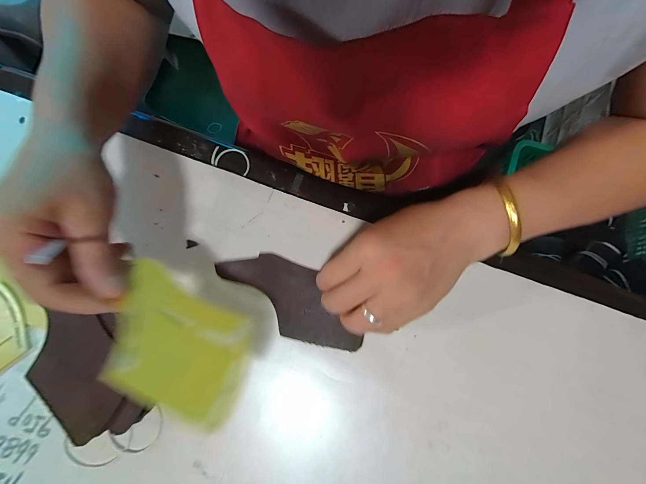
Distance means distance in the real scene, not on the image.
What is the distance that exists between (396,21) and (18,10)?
1.241 m

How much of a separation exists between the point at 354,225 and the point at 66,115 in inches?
9.31

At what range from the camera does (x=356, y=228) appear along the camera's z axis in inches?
11.09

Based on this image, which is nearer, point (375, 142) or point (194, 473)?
point (375, 142)

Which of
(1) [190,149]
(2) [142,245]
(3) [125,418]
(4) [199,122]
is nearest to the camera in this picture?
(3) [125,418]

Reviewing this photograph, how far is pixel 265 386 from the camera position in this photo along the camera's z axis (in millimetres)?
252

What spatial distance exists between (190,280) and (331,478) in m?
0.215

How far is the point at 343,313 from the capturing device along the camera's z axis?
0.713 ft

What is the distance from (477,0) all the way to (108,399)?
0.359 metres

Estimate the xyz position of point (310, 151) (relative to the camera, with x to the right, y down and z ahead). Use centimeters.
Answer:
(-1.2, -8.7, 27.0)

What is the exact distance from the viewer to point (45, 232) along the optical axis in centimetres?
16.9

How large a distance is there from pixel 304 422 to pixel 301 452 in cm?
2.4

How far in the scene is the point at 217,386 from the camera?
0.189 m

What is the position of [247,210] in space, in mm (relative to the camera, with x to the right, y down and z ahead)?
(-77, -33, 288)

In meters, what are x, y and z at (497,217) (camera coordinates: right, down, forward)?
(0.128, -0.018, 0.207)

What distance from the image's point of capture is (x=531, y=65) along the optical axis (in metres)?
0.145

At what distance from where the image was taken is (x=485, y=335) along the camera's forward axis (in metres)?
0.258

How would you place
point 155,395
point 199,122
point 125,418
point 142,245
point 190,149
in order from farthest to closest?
point 199,122, point 190,149, point 142,245, point 125,418, point 155,395

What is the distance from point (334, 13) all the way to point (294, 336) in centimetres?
23.9

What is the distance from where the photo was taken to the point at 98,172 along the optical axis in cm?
19.3

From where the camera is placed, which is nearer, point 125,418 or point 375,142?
point 375,142

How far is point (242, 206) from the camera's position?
0.947 feet

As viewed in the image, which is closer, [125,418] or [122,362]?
[122,362]
